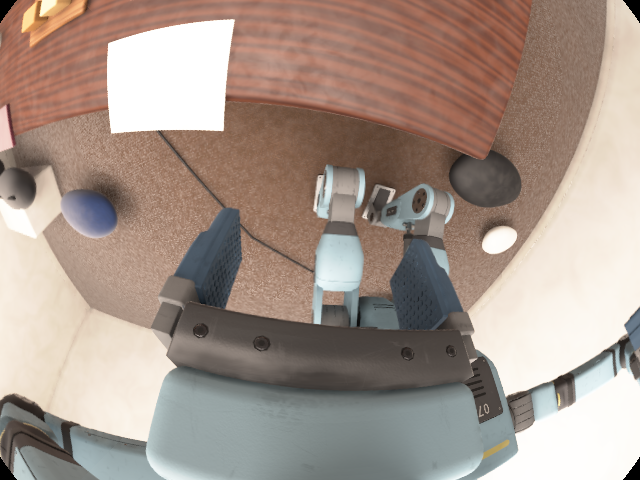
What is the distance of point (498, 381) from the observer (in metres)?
0.34

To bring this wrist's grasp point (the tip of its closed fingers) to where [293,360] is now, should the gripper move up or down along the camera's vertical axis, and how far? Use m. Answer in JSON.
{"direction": "down", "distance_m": 0.026}

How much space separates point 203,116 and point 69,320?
12.641ft

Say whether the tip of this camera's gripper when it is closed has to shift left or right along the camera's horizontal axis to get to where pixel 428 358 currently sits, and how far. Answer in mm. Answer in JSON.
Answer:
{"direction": "right", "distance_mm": 32}

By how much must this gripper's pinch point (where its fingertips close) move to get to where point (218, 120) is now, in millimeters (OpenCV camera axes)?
(-178, -212, 209)

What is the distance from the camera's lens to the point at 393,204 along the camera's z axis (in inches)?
37.57

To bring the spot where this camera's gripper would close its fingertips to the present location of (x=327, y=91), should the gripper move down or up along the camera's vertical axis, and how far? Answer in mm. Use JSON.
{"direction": "up", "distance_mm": 244}

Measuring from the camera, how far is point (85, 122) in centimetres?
79.9

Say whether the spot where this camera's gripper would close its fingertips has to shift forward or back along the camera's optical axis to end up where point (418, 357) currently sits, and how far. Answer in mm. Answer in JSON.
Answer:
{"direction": "back", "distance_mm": 70}

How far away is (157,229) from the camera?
1.37 metres

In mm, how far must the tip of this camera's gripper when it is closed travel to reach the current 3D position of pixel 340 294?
1756

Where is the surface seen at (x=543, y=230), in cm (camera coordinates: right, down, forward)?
(187.8, -8.0, 131.7)

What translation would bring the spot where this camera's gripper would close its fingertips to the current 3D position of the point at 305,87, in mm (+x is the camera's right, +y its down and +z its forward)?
(-25, -249, 185)

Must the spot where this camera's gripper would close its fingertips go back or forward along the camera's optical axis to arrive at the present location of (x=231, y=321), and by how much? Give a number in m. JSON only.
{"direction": "back", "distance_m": 0.071}

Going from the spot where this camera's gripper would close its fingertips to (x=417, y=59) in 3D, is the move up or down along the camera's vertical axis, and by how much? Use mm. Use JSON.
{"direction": "up", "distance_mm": 301}

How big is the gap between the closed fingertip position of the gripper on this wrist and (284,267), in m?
1.51

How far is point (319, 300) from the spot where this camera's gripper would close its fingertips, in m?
0.56

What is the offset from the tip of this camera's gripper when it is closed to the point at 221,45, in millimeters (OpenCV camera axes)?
(-159, -314, 124)

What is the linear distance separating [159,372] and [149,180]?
2358 millimetres

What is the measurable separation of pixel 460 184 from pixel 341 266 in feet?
2.52
